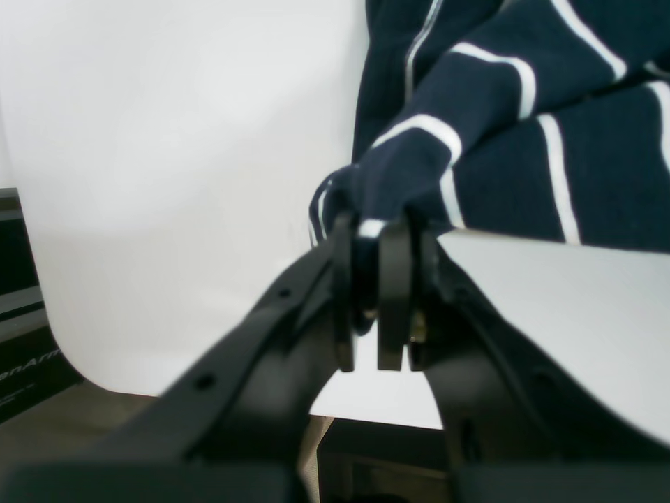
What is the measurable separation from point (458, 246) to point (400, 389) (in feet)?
0.260

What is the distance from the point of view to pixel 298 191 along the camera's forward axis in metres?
0.188

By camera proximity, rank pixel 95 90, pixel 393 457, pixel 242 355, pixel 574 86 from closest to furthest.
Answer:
pixel 242 355, pixel 574 86, pixel 95 90, pixel 393 457

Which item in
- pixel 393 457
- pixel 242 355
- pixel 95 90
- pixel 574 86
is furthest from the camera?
pixel 393 457

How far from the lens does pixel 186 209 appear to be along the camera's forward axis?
0.706ft

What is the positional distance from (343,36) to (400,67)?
3.1cm

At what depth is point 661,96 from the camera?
0.422 ft

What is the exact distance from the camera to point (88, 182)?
0.238 meters

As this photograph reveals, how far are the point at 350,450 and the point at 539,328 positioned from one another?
18.54 inches

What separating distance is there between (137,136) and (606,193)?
231mm

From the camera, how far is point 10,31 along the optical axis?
242 millimetres

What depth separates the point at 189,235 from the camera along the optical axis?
0.218 meters

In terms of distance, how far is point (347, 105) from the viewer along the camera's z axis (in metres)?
0.171

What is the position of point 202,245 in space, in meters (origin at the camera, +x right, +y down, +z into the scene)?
(-0.071, -0.003, 0.216)

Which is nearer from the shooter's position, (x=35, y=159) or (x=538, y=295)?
(x=538, y=295)

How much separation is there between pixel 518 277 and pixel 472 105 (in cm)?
7.9

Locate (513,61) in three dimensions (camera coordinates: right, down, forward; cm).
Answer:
(6.7, -7.1, 13.5)

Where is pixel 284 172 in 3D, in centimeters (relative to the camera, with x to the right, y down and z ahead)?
(-2.4, -3.8, 18.9)

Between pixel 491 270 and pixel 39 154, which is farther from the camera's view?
pixel 39 154

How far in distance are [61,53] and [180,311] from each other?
15.8cm

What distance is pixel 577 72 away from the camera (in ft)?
0.440

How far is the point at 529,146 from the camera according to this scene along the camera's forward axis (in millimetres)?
142

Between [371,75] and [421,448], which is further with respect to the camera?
[421,448]
